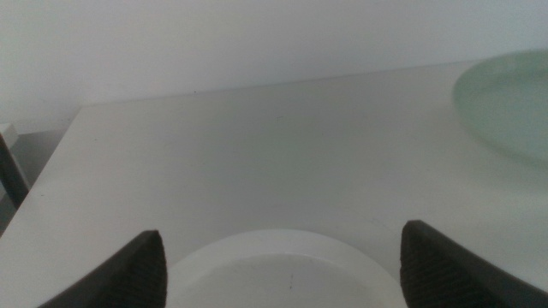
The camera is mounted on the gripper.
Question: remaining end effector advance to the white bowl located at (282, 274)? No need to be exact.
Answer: 15 cm

